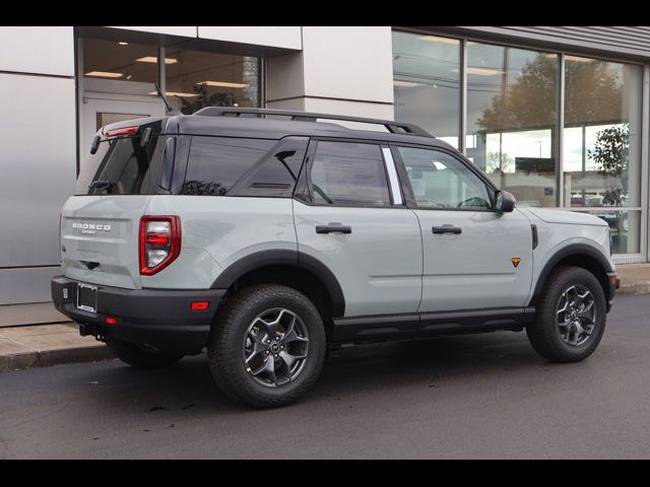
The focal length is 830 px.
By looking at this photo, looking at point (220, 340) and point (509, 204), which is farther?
point (509, 204)

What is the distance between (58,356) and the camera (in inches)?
289

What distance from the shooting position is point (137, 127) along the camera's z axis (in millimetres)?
5762

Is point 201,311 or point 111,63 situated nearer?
point 201,311

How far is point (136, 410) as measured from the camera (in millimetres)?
5734

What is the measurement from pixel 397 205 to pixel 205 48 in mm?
5420

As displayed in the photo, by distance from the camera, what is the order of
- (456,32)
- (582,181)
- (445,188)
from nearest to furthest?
1. (445,188)
2. (456,32)
3. (582,181)

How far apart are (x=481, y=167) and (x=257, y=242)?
9.58 meters

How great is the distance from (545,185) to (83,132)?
28.4 ft

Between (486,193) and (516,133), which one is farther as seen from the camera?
(516,133)

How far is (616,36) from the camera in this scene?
15242 millimetres

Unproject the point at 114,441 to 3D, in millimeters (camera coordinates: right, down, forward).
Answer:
(-1259, 1187, 4977)

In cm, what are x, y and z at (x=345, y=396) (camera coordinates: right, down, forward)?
(15, 113, 618)

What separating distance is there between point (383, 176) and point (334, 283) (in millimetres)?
992

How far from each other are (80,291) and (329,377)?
7.01 ft

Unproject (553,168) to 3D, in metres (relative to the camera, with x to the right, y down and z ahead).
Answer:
(4.24, -1.39, 15.50)

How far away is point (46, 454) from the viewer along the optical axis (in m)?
4.75

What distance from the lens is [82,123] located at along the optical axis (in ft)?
34.5

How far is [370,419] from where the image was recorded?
5.50 metres

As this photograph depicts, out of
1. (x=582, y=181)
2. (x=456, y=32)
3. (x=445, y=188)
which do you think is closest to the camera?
(x=445, y=188)

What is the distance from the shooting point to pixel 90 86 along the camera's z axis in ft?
34.7

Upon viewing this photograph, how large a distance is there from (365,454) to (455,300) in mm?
2092

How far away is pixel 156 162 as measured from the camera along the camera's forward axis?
547cm
